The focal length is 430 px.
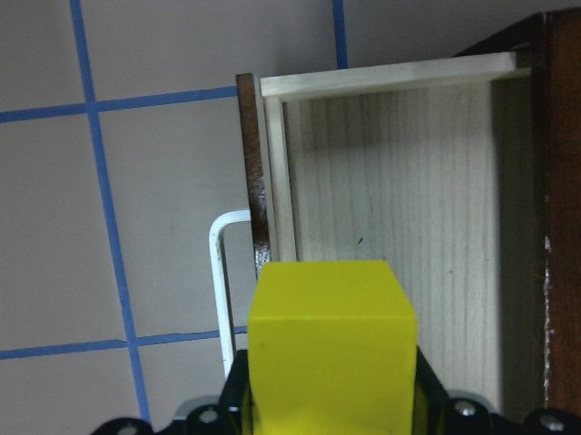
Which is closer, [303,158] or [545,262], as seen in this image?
[545,262]

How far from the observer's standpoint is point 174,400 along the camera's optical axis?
1.566 feet

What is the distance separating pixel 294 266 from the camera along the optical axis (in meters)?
0.158

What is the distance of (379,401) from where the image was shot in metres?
0.130

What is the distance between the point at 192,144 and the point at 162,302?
171 millimetres

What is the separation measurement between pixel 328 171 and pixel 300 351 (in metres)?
0.171

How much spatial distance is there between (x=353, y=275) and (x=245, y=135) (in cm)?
10.7

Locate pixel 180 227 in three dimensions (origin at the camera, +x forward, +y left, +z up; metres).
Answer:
(0.433, 0.120, -0.011)

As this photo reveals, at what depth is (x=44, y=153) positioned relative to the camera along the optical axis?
0.413 metres

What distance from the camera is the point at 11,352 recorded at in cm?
45.9

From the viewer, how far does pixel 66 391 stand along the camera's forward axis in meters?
0.472

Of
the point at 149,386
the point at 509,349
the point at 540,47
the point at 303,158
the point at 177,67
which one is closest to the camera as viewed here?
the point at 540,47

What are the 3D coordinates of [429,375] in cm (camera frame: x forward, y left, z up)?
(13.3, -4.1, -5.0)

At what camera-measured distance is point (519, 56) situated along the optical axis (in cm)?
24.2

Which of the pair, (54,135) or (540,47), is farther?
(54,135)

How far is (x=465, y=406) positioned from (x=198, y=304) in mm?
374

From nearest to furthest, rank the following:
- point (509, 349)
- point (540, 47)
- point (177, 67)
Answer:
point (540, 47) < point (509, 349) < point (177, 67)

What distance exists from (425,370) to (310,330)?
0.134ft

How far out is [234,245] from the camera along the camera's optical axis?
0.439m

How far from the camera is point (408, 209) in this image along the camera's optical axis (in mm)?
289

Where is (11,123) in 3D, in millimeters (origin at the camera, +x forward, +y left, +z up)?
(406, 275, 89)

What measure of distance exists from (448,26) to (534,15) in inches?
7.56

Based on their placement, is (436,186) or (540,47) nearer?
(540,47)
